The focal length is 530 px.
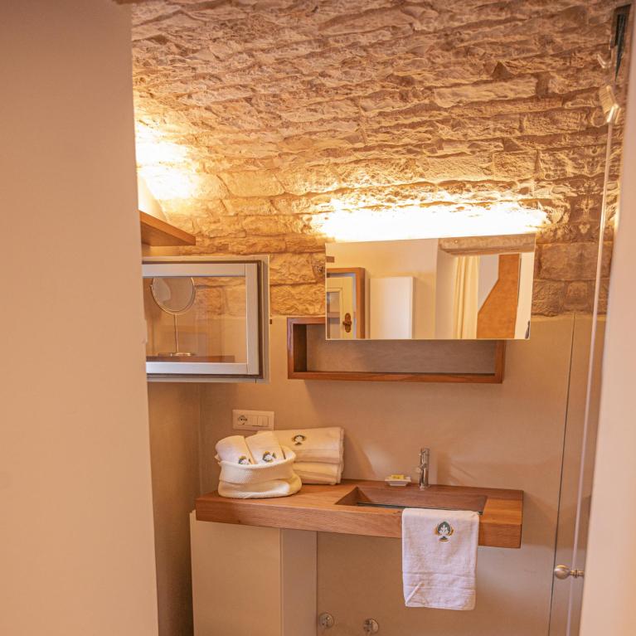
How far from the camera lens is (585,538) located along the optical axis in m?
1.02

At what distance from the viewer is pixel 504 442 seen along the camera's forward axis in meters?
2.31

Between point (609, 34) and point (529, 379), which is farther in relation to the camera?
point (529, 379)

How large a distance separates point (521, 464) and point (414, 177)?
4.31 ft

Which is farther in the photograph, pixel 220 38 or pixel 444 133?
pixel 444 133

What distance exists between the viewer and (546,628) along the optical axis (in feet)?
7.34

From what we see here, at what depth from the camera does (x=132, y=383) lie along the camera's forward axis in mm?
1104

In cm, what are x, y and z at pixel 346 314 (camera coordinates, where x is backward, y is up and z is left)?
(-232, 1, -12)

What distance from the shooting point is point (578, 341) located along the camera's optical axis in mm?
1264

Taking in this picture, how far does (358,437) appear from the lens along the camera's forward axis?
98.3 inches

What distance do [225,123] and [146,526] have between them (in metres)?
1.39

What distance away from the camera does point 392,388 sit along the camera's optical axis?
244 centimetres

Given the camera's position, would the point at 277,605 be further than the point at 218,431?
No

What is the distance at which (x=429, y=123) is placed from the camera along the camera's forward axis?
6.07 ft

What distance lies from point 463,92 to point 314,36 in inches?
20.8

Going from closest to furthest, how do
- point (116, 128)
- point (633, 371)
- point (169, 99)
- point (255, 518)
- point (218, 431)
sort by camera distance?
point (633, 371) < point (116, 128) < point (169, 99) < point (255, 518) < point (218, 431)

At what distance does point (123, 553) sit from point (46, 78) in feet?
2.96

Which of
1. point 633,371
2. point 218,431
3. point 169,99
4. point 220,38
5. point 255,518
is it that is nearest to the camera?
point 633,371

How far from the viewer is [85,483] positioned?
97 cm

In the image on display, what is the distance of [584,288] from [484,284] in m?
0.89

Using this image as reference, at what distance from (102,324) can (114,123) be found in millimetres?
399

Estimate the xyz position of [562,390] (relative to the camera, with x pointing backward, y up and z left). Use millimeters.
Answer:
(-2217, -302, -1025)

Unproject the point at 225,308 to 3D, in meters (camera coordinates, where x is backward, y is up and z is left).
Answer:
(-2.13, 0.04, 0.37)
